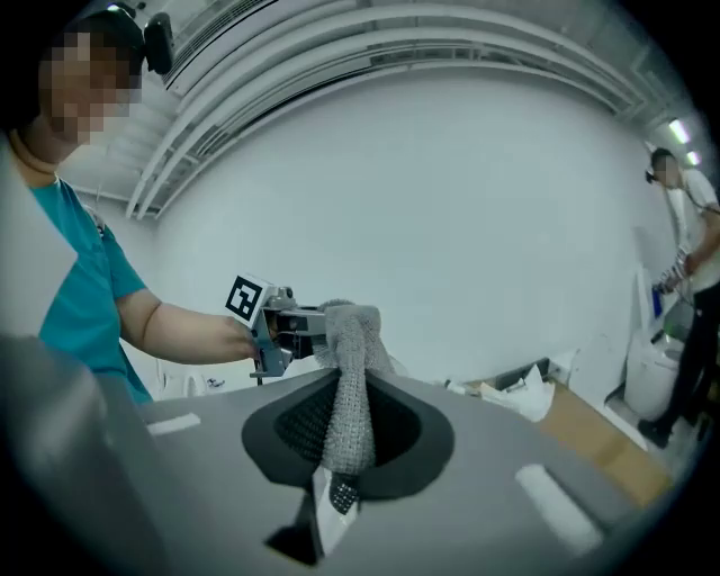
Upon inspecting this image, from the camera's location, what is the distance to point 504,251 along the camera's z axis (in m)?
0.609

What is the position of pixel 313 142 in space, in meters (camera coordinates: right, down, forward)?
(-0.268, -0.858, 0.840)

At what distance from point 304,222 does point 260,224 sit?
1.060ft

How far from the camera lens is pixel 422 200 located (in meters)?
0.699

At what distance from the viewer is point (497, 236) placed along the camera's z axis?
2.024 feet

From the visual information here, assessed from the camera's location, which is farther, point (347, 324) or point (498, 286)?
point (498, 286)

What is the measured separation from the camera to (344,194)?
2.592 feet

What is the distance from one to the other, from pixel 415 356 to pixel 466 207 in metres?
0.705

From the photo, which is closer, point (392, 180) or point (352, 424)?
point (352, 424)

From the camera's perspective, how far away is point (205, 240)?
3.580ft

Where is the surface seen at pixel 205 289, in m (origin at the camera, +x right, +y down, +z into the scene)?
(-1.207, 0.047, 1.087)

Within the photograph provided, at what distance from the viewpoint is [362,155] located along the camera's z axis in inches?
30.15

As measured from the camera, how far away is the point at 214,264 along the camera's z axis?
1052 millimetres

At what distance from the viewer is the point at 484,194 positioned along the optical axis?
0.626 meters

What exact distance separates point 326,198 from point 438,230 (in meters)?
0.564

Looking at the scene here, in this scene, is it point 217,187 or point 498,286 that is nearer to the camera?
point 498,286

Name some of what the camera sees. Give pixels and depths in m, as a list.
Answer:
- grey knitted cloth (347, 394): 0.085 m

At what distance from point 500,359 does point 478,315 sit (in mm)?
245
